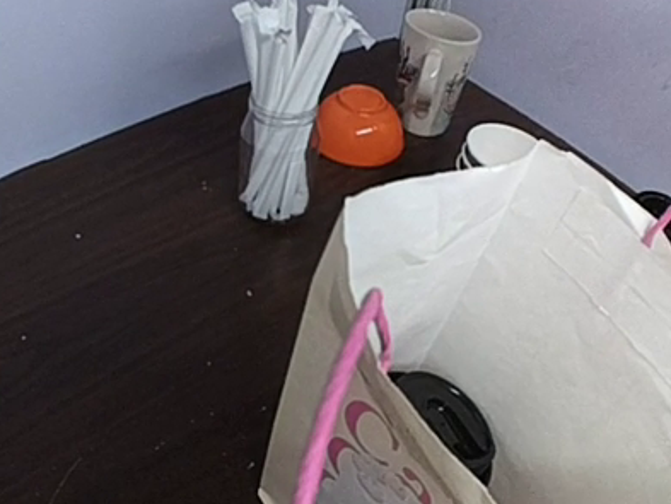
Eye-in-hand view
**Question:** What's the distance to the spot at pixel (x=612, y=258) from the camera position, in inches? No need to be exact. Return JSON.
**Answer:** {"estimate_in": 9}

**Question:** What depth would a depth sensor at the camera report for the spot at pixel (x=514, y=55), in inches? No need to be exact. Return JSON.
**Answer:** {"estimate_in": 32}

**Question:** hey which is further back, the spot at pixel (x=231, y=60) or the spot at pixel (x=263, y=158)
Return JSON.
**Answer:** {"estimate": "spot at pixel (x=231, y=60)"}

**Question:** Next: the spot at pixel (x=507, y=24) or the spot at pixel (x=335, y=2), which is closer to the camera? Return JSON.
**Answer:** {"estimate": "spot at pixel (x=335, y=2)"}

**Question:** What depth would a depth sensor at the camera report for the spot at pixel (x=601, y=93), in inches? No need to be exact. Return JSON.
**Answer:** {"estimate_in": 29}

